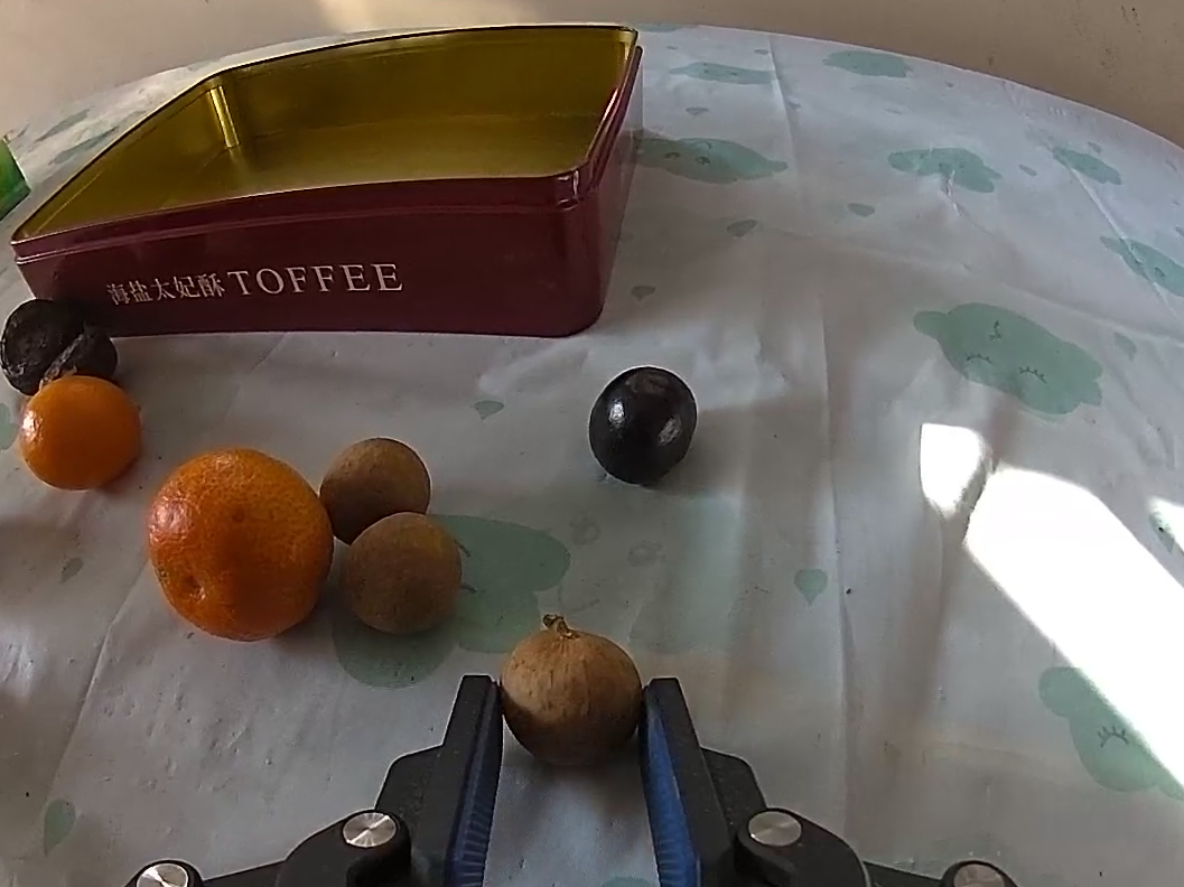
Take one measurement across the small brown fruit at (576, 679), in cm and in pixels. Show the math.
True span ≈ 2.4 cm
Endpoints: (540, 758), (598, 635)
Span in the image = sqrt((598 - 540)^2 + (758 - 635)^2) = 136 px
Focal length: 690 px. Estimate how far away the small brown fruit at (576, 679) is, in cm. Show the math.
Depth = focal length * true span / span in the image = 690 * 2.4 / 136 = 12.2 cm
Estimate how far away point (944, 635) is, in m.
0.134
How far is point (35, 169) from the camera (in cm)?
40.2
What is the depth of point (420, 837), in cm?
7.6
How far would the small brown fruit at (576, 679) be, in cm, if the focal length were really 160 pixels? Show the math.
Depth = focal length * true span / span in the image = 160 * 2.4 / 136 = 2.8 cm
